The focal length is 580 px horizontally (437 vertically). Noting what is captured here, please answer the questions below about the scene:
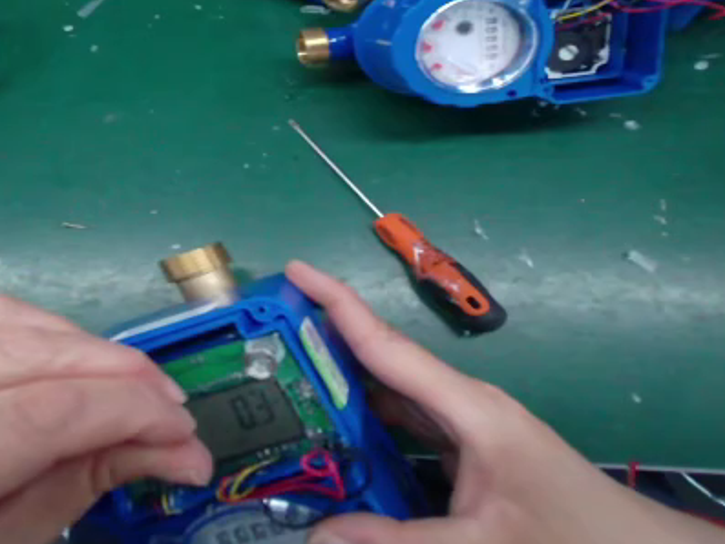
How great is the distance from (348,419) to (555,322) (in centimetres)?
17.0

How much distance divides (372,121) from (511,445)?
0.232 meters

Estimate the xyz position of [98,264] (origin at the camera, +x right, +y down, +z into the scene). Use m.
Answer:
(-0.145, -0.003, 0.316)

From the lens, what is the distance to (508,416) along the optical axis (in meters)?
0.210

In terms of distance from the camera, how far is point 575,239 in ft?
1.122

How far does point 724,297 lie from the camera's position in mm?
345

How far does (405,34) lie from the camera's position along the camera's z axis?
25.9 cm

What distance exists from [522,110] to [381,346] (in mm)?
238

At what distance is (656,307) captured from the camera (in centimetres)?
33.8

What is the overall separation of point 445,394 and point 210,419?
2.78 inches

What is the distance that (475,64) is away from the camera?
28.9 centimetres

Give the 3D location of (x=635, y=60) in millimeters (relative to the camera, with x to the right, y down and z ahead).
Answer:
(146, -150, 316)

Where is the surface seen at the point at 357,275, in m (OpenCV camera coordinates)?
(-0.004, 0.000, 0.329)

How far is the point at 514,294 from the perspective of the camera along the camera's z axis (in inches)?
13.12

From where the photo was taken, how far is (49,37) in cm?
34.6

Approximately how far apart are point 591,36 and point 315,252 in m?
0.215

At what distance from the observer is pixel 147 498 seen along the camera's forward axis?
19.0 cm
